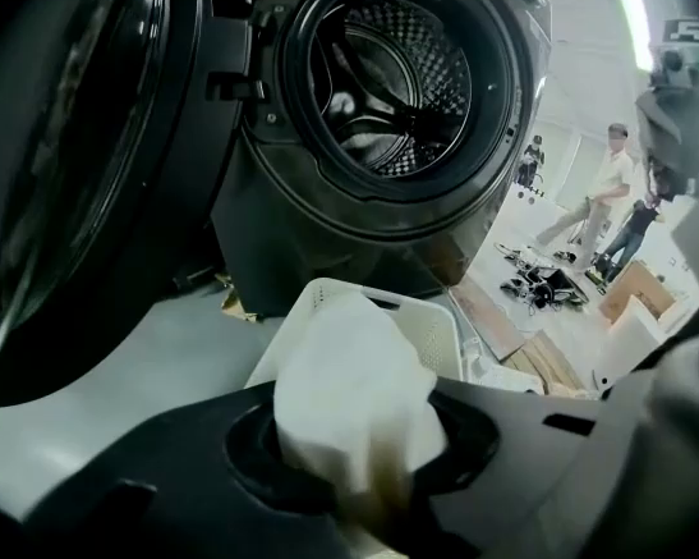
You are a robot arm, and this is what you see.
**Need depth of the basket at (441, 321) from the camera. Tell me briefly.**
The depth is 30.0 cm.

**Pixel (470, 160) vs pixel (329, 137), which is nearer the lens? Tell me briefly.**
Pixel (329, 137) is closer to the camera.

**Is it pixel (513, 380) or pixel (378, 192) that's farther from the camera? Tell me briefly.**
Pixel (513, 380) is more distant.

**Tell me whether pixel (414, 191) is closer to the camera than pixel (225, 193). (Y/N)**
N.

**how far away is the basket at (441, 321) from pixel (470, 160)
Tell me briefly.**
It comes to 30.8 cm.

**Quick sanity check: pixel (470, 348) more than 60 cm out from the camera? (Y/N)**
N.

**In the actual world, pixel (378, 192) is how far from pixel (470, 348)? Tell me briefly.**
My estimate is 40.6 cm.

